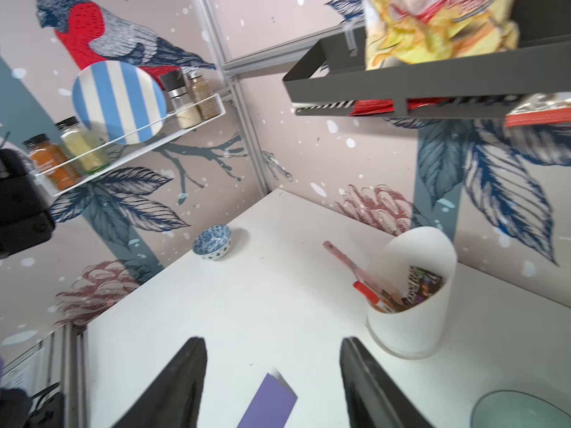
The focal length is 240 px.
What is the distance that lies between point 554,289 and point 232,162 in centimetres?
82.9

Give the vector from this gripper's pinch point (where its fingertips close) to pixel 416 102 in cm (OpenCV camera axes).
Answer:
(15.8, -17.2, 19.6)

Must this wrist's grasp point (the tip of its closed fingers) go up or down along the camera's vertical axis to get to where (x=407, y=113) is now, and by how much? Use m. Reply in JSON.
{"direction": "up", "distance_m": 0.160}

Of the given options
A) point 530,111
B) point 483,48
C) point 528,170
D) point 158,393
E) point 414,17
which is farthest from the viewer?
point 528,170

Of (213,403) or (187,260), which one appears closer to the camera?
(213,403)

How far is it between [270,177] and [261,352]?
608mm

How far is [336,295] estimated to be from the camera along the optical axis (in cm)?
51.6

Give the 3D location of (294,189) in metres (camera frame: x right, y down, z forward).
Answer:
(0.029, -0.081, 0.863)

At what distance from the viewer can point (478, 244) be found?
494 millimetres

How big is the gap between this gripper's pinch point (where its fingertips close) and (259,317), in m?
0.46

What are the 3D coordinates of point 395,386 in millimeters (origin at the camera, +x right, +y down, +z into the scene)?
(32, 47, 73)

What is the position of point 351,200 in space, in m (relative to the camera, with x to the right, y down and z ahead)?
(0.183, -0.035, 0.684)

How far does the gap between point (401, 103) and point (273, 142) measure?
1.853 feet

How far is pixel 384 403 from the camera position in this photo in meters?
0.07

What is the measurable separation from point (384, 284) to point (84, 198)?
0.74 meters

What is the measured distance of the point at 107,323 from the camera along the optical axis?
612mm

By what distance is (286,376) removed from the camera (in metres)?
0.42

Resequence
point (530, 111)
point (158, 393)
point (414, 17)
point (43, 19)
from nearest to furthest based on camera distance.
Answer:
point (158, 393) → point (530, 111) → point (414, 17) → point (43, 19)

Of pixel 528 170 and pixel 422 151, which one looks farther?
pixel 422 151

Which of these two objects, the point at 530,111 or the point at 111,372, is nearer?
the point at 530,111

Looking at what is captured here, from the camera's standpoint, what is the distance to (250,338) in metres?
0.49

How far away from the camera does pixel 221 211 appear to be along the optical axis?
2.912ft

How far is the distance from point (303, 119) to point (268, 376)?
0.57m

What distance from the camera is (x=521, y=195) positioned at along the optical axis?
41.1 cm

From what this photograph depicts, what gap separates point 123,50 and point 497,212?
88.0 cm

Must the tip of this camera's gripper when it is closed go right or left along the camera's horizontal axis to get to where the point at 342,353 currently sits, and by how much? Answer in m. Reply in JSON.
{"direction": "right", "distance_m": 0.026}

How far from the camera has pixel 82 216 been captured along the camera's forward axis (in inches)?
24.11
